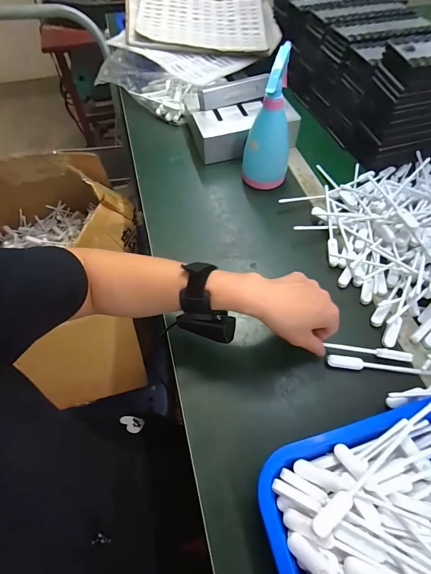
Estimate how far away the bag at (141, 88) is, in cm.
72.3
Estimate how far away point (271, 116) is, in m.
0.479
